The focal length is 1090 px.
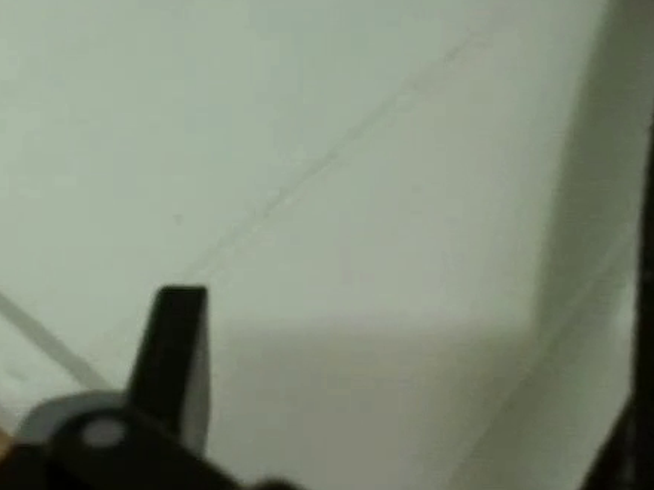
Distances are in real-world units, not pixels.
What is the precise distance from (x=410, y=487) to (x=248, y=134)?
0.389 ft

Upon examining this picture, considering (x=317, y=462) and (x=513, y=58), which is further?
(x=513, y=58)

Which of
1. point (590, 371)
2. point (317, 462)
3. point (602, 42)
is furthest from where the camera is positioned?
point (602, 42)

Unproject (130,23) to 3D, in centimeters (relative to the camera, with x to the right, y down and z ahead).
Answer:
(-6.3, -7.1, 34.5)

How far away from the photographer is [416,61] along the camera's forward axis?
37.3 centimetres

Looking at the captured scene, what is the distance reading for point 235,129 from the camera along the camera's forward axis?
32.9 cm

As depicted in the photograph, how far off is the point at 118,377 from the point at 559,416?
0.118 m

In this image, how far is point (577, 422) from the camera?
0.969ft

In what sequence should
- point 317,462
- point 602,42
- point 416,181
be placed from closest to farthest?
point 317,462 < point 416,181 < point 602,42

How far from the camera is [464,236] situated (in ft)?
1.072

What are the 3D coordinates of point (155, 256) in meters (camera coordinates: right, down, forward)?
(-0.046, 0.003, 0.292)

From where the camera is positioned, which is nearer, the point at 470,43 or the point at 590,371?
the point at 590,371

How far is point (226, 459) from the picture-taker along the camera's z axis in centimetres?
26.1

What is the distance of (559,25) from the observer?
0.409 meters

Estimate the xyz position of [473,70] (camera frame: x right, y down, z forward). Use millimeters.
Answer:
(51, -61, 379)

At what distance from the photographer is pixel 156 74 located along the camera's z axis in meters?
0.334

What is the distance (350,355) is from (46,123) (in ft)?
0.360

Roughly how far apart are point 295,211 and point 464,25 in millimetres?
119

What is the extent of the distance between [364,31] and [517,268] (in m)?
0.104

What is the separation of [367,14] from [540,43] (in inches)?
2.61

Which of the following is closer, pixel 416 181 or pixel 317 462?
pixel 317 462

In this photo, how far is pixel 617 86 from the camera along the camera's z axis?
1.297 ft

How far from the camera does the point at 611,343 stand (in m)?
0.317
